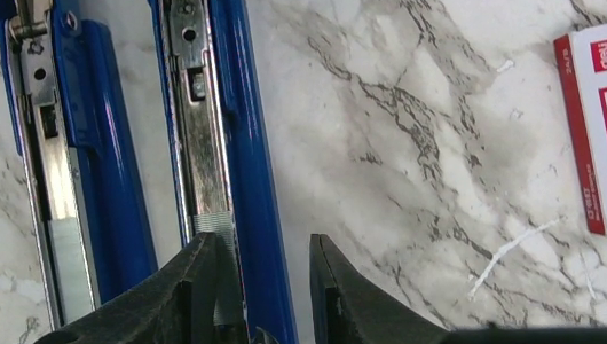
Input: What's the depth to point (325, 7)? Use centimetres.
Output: 17.9
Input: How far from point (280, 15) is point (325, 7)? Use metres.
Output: 0.017
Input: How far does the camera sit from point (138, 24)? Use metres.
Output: 0.181
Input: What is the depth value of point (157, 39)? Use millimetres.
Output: 155
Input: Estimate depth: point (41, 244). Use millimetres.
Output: 155
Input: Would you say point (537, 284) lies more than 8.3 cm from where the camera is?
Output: yep
